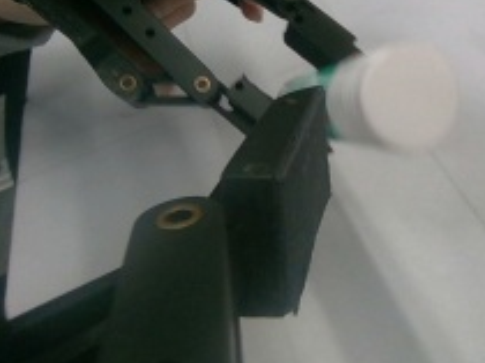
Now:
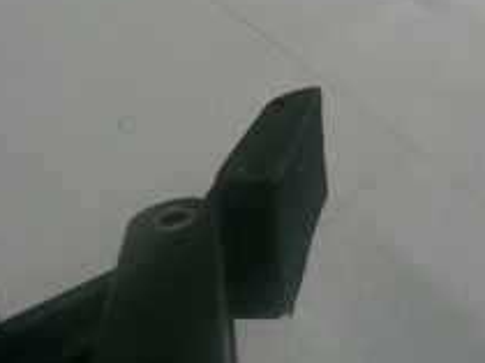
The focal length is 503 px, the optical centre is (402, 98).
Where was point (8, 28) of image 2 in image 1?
hidden
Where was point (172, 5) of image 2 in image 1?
[454, 252]
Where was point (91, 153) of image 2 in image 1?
out of view
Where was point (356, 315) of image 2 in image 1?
out of view
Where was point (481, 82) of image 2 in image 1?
out of view
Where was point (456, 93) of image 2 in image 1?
out of view
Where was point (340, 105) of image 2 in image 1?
out of view
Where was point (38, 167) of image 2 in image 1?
out of view
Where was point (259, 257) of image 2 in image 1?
on the gripper
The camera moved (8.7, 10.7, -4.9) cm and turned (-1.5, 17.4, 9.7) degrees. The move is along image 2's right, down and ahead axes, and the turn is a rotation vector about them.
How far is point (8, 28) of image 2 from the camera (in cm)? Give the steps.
In image 1: hidden, so can't triangulate
Depth by eye ≈ 25.0 cm
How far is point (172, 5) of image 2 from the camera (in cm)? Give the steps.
In image 1: (454, 252)
Lens distortion: small
Without the rotation = (454, 252) rotated by (1.5, -17.4, -9.7) degrees = (325, 241)
Disparity in y = 241 − 5 = 236 px
Pixels from centre = 241 − 98 = 143 px
Depth = (focal length × move down − pixels from centre × move ahead) / disparity = (503 × 10.7 − 143 × (-4.9)) / 236 = (5382.1 − (-700.7)) / 236 = 6082.8 / 236 = 25.8 cm
